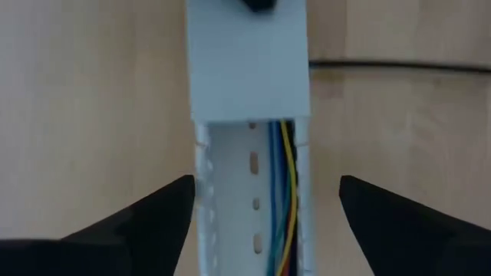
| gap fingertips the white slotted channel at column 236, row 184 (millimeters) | 35 |
